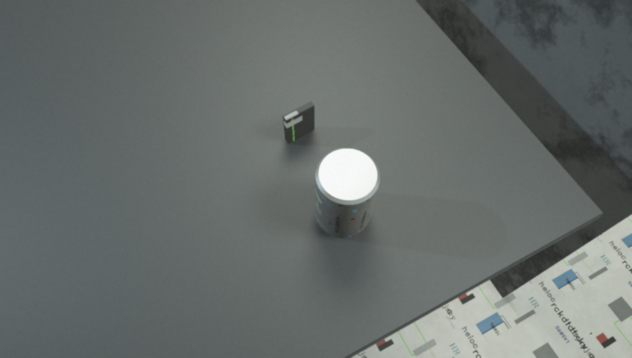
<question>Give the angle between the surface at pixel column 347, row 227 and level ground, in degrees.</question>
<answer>90 degrees</answer>
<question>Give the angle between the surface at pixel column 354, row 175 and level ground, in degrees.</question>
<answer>0 degrees</answer>
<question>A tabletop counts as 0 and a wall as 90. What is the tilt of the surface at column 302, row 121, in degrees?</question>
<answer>90 degrees</answer>
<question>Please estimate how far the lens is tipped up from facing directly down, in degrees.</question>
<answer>28 degrees</answer>
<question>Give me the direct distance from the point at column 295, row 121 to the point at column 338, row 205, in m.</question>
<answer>0.171 metres</answer>
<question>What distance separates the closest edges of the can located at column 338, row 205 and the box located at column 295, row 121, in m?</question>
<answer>0.096 metres</answer>
